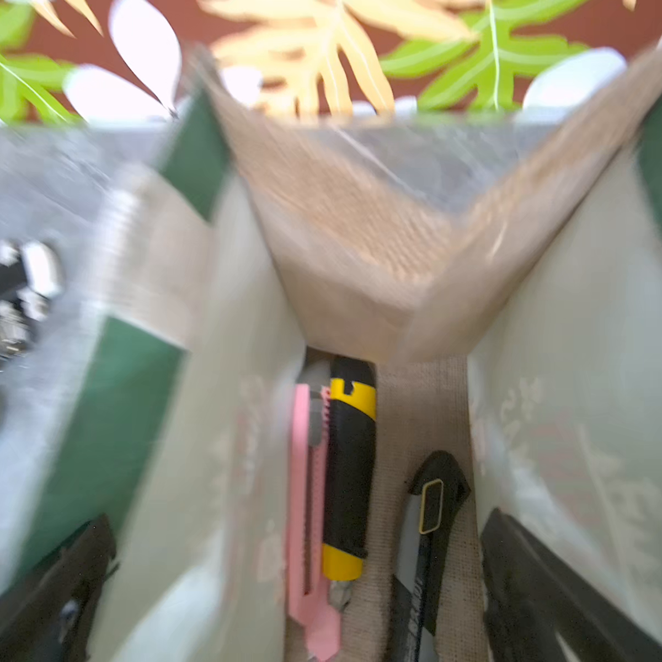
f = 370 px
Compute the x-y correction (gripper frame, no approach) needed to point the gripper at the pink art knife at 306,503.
Right by 1.1 centimeters and down by 12.8 centimeters
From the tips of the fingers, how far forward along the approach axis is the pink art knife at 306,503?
11.8 centimeters
